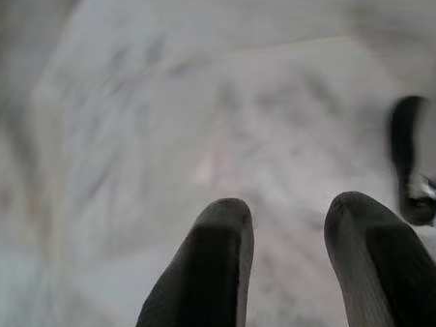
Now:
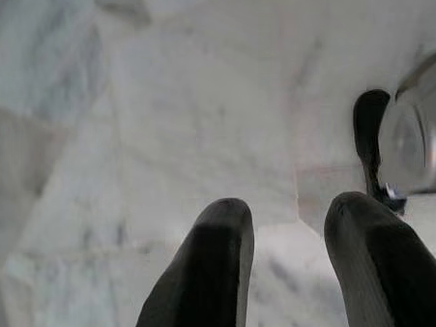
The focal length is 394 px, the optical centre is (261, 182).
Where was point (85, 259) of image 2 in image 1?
[117, 81]
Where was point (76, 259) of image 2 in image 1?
[108, 81]
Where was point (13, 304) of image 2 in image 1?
[41, 130]
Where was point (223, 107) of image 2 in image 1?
out of view
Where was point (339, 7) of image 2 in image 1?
out of view
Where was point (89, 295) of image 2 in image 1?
[118, 120]
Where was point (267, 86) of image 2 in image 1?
out of view
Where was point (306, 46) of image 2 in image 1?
out of view
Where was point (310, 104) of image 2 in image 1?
out of view
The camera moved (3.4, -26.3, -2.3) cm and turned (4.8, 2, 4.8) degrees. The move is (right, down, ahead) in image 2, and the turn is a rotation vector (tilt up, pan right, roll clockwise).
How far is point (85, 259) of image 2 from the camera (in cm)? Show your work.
Match in image 1: (117, 81)
Lens distortion: small
Without the rotation = (117, 81) rotated by (-4.8, -2, -4.8) degrees = (97, 127)
Shift in y = 127 - 259 = -132 px
Pixels from centre = 127 - 182 = -55 px
Depth = (focal length × move down - pixels from centre × move ahead) / shift = (394 × (-26.3) - (-55) × (-2.3)) / (-132) = (-10362.2 - 126.5) / (-132) = -10488.7 / (-132) = 79.5 cm
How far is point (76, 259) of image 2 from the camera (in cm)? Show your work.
Match in image 1: (108, 81)
Lens distortion: small
Without the rotation = (108, 81) rotated by (-4.8, -2, -4.8) degrees = (88, 128)
Shift in y = 128 - 259 = -131 px
Pixels from centre = 128 - 182 = -54 px
Depth = (focal length × move down - pixels from centre × move ahead) / shift = (394 × (-26.3) - (-54) × (-2.3)) / (-131) = (-10362.2 - 124.2) / (-131) = -10486.4 / (-131) = 80.0 cm
